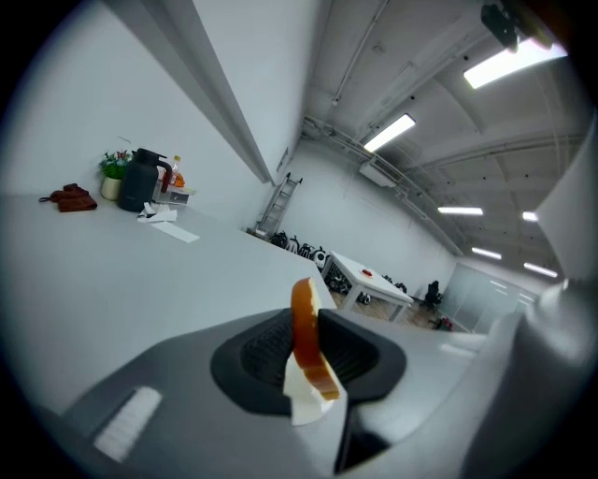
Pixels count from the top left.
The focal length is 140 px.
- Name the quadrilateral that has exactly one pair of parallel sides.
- It is a trapezoid, also called a trapezium in British English.
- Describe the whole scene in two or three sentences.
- In the foreground, a black gripper holds a curved orange-brown and white item over a light grey surface. A potted plant, a dark jug, a bottle, a brown item and some white scraps sit on the surface to the left. Behind them is a large white room with a ladder, a white table and long bright ceiling lights.
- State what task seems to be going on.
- The gripper seems to be picking up or moving an orange-brown and white item over a tabletop.
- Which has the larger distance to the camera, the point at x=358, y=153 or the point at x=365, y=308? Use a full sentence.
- Given the point at x=358, y=153 and the point at x=365, y=308, the farther one from the lens is the point at x=358, y=153.
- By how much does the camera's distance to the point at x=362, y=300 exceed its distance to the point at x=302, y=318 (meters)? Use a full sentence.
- The front-to-back separation from the point at x=302, y=318 back to the point at x=362, y=300 is 2.35 m.
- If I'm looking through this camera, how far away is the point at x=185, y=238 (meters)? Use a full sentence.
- The point at x=185, y=238 appears at a camera distance of 0.37 m.
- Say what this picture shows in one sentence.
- A dark gripper holds an orange-brown and white object above a pale tabletop in a large white room, seen through a fisheye lens.
